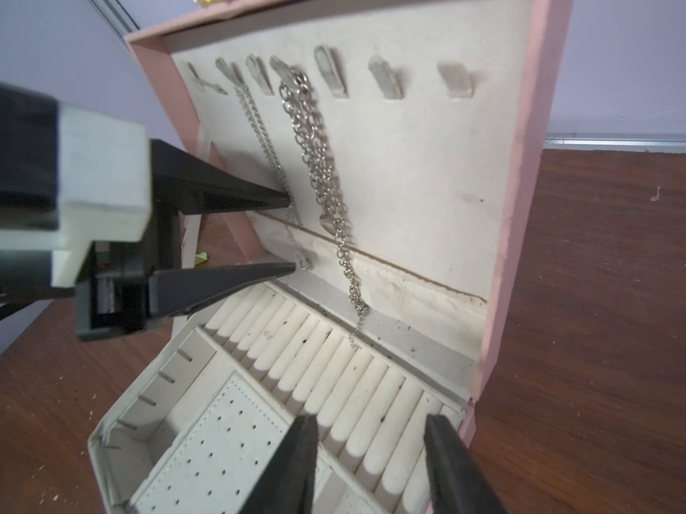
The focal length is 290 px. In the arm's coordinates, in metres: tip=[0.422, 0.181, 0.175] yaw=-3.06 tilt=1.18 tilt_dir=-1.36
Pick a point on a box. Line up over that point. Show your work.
Box: pixel (430, 82)
Spot straight below the gripper: (422, 474)
Gap right in the picture: about 0.042 m
Gap up in the picture: about 0.079 m
Picture right, in the arm's axes = (cos(yaw), sin(yaw)) = (cos(-3.06), sin(-3.06)) = (-0.997, -0.082)
Picture up, in the arm's axes = (-sin(yaw), cos(yaw)) = (0.082, -0.997)
Move = gap right * picture right + gap up * picture up = 0.042 * (-0.997, -0.082) + 0.079 * (0.082, -0.997) = (-0.035, -0.082) m
Target = tip + move = (0.422, 0.181) + (-0.035, -0.082) = (0.387, 0.099) m
Distance to move = sqrt((-0.035)^2 + (-0.082)^2) = 0.089 m
Lined up already (within 0.02 m)? 0.089 >= 0.02, so no
